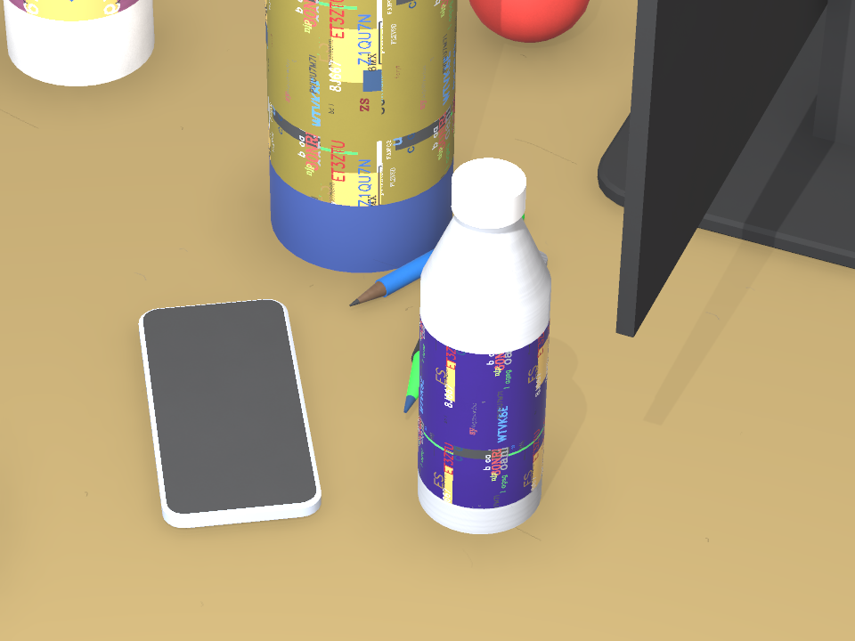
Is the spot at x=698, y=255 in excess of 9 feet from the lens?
no
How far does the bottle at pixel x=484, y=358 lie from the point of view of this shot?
4.2 feet
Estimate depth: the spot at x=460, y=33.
5.4 feet
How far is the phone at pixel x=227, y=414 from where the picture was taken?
4.6 feet
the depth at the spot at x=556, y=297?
4.8 feet
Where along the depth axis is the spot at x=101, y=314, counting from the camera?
4.8 feet
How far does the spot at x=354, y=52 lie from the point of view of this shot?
4.6 feet
